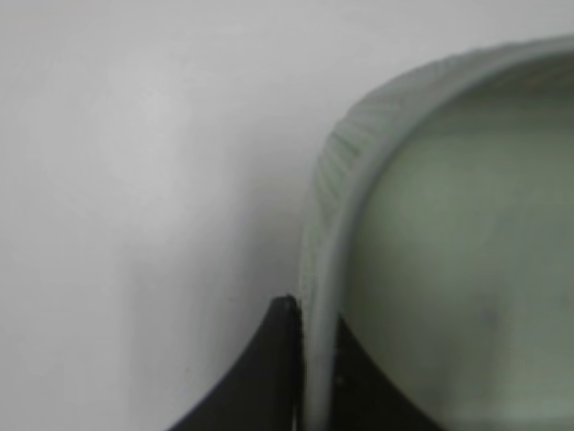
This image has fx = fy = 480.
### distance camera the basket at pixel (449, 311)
Around 173 mm.

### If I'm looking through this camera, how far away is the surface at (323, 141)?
Around 215 mm.

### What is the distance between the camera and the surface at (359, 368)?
Around 86 mm.

